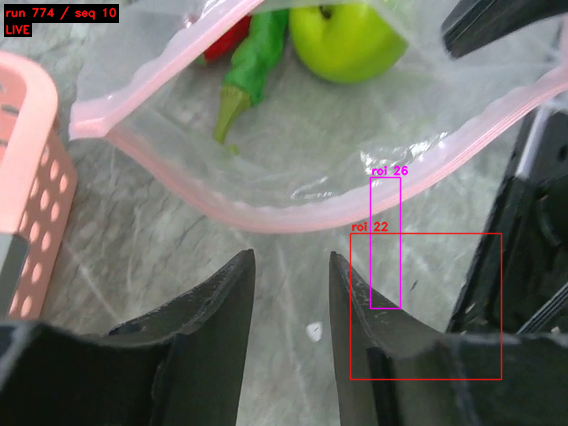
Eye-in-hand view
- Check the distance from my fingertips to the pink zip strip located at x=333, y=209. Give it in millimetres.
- 33 millimetres
